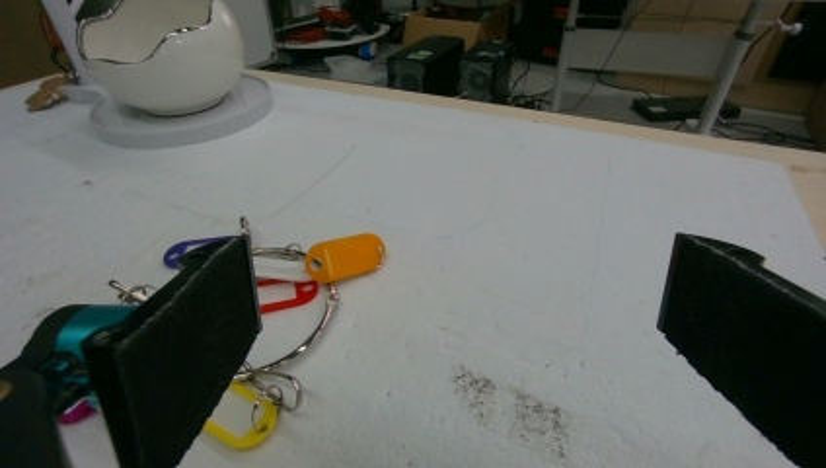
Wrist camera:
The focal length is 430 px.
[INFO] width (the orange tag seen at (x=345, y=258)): 2.0 cm.
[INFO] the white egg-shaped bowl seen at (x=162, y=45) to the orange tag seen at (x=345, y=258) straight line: 25.4 cm.
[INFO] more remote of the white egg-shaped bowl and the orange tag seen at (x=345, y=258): The white egg-shaped bowl.
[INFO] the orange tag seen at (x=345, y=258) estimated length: 4.4 cm.
